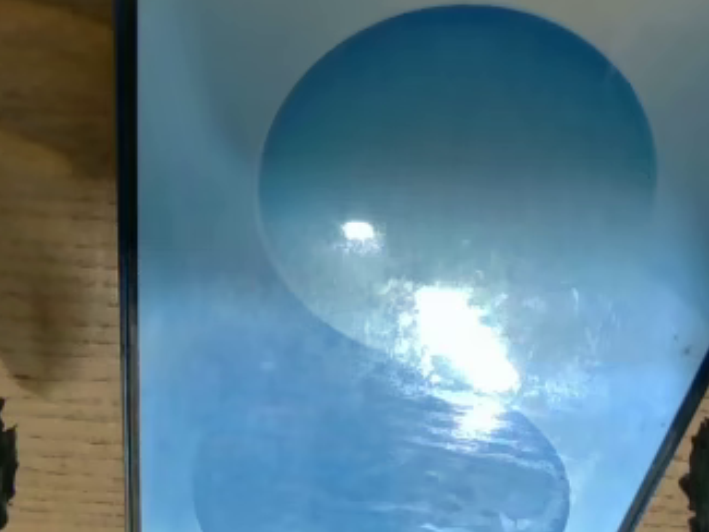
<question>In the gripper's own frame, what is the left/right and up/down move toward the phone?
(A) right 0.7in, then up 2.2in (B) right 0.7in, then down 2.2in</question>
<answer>(A) right 0.7in, then up 2.2in</answer>
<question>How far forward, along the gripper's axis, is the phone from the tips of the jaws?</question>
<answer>0.3in</answer>
